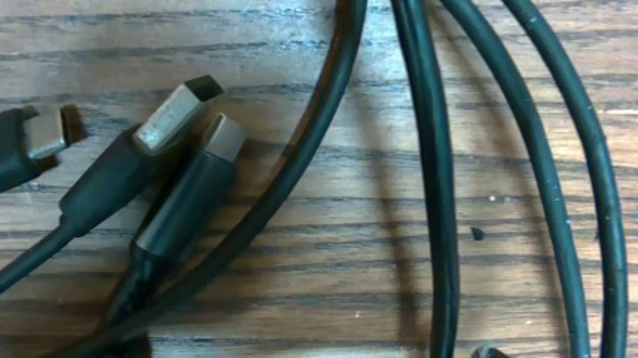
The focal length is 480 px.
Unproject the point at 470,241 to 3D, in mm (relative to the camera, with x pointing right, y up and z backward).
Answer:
(33, -14, -104)

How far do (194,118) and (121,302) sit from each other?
0.125 feet

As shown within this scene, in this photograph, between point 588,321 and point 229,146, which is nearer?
point 229,146

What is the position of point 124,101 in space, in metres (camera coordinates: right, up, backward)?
(-0.036, 0.014, -0.089)

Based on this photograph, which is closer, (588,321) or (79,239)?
(79,239)

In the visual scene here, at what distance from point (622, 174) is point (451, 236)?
43mm

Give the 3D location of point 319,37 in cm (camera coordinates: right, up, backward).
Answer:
(0.0, 2.7, -9.3)

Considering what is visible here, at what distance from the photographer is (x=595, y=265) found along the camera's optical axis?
0.110m

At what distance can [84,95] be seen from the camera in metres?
0.087

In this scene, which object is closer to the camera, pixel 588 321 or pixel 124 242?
pixel 124 242

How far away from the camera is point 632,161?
108 millimetres

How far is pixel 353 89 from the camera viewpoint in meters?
0.095

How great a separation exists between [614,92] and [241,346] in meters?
0.097

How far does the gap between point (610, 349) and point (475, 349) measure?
34mm

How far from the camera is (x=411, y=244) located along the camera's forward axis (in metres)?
0.102

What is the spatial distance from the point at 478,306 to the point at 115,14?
0.309ft

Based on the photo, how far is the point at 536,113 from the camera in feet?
0.328

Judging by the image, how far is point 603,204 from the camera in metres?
0.107

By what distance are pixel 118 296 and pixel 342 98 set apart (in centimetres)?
5.8

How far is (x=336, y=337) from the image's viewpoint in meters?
0.102

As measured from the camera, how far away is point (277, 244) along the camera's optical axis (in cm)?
9.7
